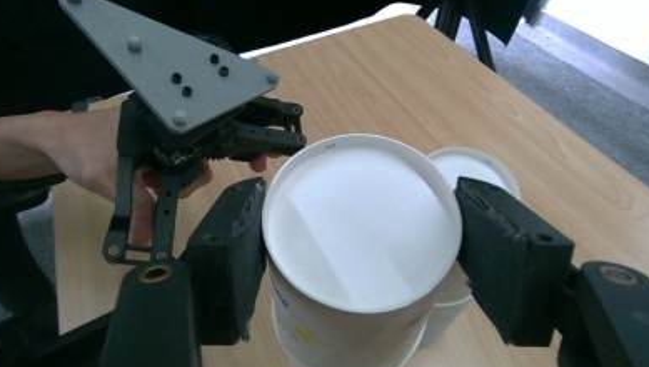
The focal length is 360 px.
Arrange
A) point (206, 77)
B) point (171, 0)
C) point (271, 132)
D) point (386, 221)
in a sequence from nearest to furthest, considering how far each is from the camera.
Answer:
1. point (386, 221)
2. point (206, 77)
3. point (271, 132)
4. point (171, 0)

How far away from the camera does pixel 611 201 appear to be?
389 mm

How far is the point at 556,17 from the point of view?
5.375 feet

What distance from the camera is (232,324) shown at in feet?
0.242

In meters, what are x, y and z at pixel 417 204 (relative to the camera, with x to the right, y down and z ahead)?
(0.024, 0.005, 0.094)

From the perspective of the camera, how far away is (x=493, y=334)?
0.308m

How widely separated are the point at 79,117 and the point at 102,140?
3.0 cm

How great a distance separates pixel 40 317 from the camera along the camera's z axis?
41.7 cm

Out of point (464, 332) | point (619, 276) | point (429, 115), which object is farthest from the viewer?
point (429, 115)

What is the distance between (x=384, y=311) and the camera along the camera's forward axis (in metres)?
0.078

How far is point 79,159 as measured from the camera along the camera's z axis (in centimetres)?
23.3

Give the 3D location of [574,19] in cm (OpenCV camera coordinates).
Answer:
(111.6, -73.4, 159.3)

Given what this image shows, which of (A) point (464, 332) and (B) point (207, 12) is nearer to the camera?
(A) point (464, 332)

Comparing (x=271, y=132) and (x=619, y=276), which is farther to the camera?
(x=271, y=132)

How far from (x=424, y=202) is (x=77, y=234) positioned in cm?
40.6

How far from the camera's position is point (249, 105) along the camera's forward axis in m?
0.241

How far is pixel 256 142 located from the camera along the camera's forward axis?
0.230 metres

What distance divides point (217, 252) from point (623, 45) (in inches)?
77.43

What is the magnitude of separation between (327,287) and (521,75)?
1.704 metres

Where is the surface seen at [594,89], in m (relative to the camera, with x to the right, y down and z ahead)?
(1.085, -0.379, 1.434)

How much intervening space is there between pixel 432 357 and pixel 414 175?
0.838 ft

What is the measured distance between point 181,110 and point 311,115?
32.8 cm
